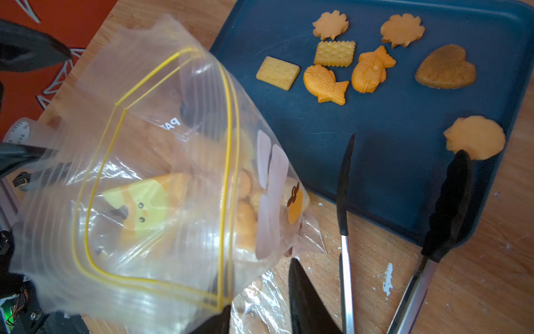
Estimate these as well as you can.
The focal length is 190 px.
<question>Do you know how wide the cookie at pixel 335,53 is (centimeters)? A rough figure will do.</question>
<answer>3 cm</answer>
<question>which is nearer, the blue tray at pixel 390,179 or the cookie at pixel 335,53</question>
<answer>The blue tray</answer>
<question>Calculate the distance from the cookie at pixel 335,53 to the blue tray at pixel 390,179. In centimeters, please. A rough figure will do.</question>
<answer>16 cm</answer>
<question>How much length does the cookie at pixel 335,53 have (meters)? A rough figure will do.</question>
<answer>0.05 m</answer>
